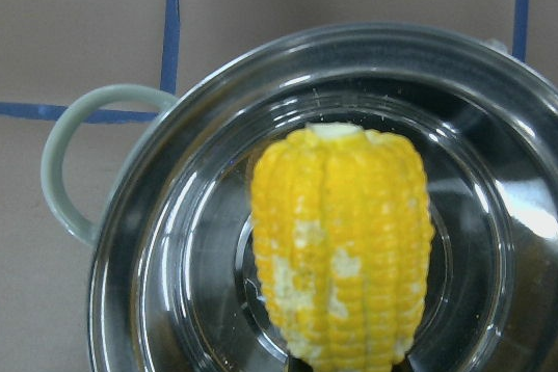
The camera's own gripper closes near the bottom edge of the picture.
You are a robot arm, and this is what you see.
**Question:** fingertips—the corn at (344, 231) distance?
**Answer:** 6.2 centimetres

